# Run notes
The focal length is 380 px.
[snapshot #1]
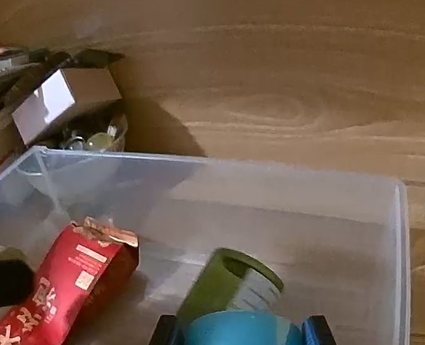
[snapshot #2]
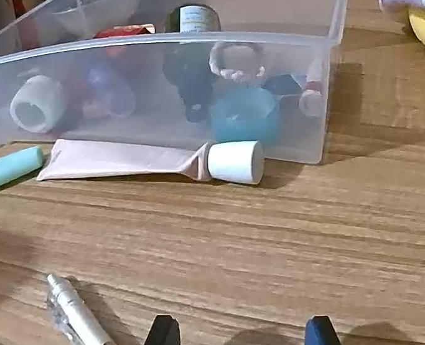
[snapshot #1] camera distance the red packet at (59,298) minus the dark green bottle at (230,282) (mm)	45
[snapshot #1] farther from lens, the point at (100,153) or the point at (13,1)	point at (13,1)
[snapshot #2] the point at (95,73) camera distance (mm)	199
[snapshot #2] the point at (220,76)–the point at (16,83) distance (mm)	136
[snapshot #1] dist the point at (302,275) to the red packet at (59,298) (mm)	156
